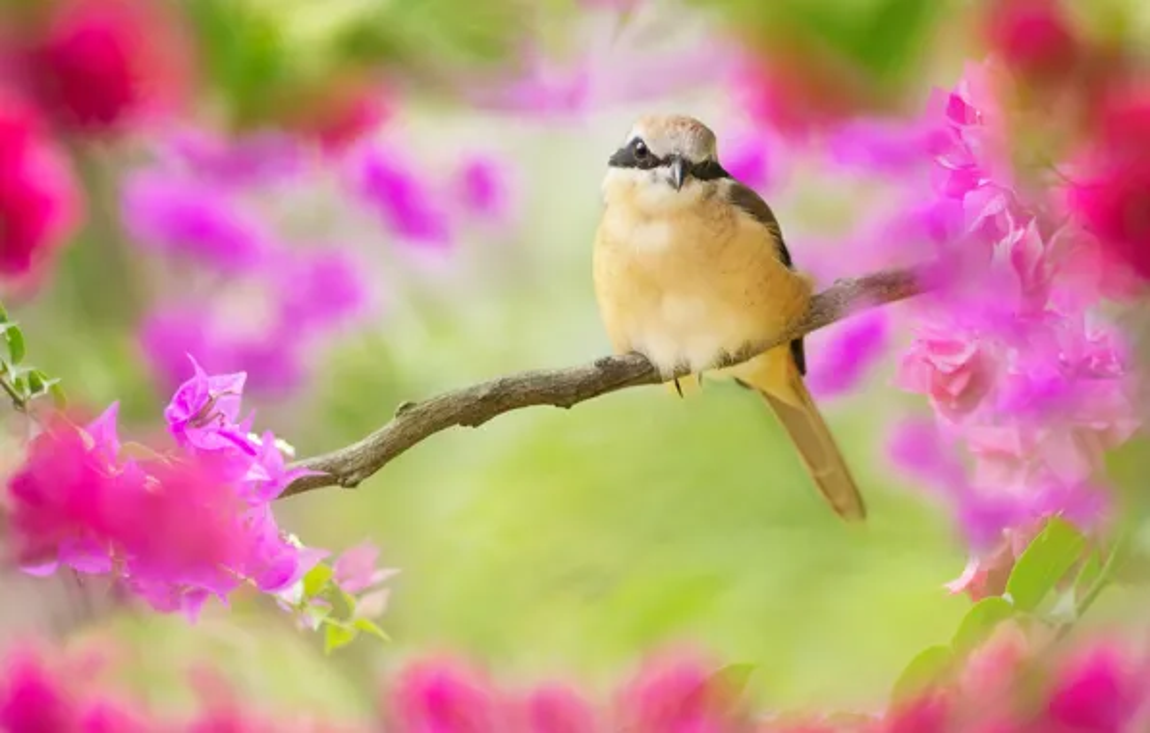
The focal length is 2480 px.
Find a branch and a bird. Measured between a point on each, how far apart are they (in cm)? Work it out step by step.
Branch: at (566, 386), depth ~ 68.8 cm
Bird: at (709, 284), depth ~ 85.2 cm
Gap across the image ~ 5.9 cm
Depth gap = 85.2 - 68.8 = 16.4 cm
Total distance = sqrt(gap across the image**2 + depth gap**2) = sqrt(5.9**2 + 16.4**2) = 17.4 cm
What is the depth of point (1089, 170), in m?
0.61
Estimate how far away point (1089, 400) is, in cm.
64.9
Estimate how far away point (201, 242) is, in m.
1.11
